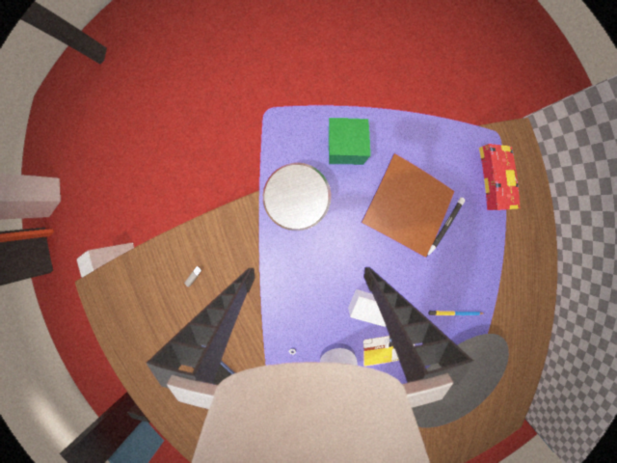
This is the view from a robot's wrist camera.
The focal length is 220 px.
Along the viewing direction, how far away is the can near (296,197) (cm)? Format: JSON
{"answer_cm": 26.4}

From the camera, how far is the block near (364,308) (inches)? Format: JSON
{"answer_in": 10.7}

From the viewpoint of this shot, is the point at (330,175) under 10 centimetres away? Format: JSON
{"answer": false}

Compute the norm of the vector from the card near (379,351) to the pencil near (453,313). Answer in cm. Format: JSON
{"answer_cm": 13.6}

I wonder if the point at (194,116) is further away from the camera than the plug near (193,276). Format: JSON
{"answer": true}

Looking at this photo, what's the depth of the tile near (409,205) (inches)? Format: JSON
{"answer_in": 11.1}

